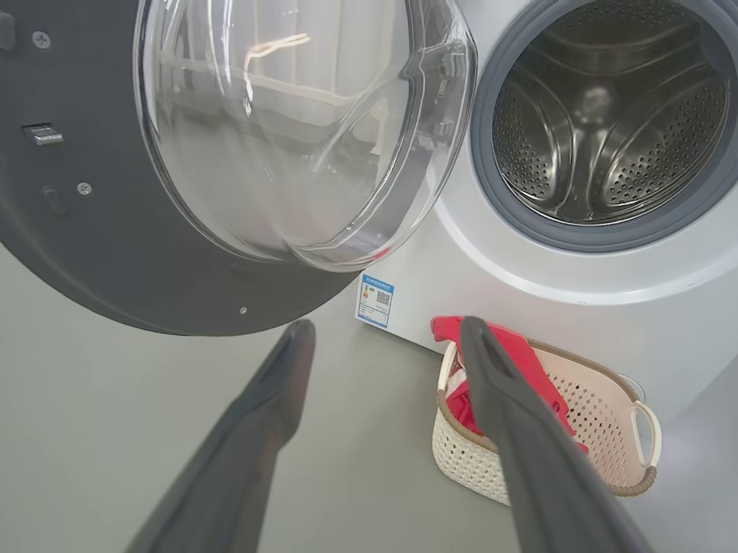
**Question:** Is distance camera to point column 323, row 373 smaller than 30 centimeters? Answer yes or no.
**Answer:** no

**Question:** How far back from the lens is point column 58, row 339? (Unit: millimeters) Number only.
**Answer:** 691

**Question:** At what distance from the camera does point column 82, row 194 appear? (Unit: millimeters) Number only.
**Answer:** 231

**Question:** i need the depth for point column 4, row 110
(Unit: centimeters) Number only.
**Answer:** 18.7

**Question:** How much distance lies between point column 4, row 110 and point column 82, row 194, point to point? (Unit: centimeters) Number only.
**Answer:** 5.7

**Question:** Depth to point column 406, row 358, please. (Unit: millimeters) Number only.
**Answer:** 744

